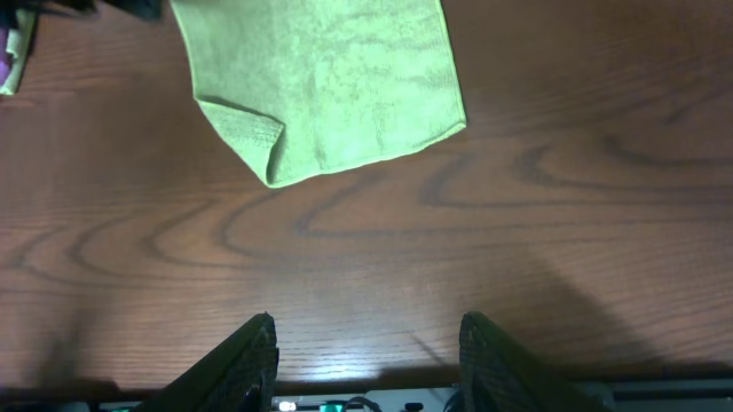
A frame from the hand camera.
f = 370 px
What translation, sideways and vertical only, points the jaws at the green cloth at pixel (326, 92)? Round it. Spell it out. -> left by four centimetres and up by one centimetre
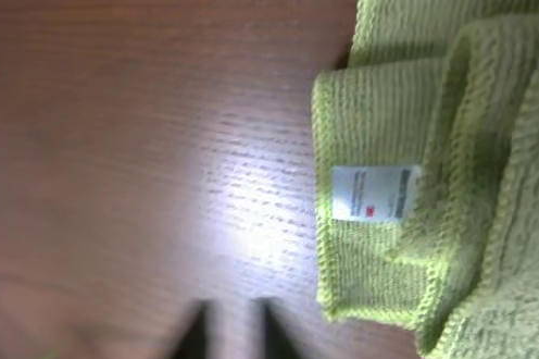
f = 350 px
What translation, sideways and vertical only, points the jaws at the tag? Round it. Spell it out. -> right by five centimetres and up by three centimetres
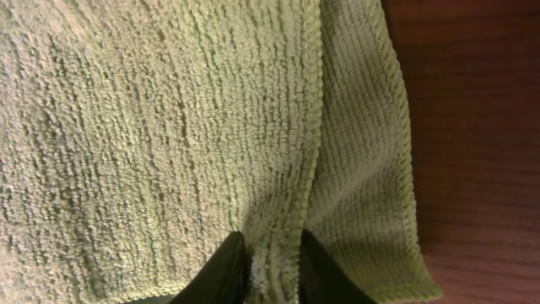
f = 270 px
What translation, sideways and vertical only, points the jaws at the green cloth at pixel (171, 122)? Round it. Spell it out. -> left by three centimetres and up by four centimetres
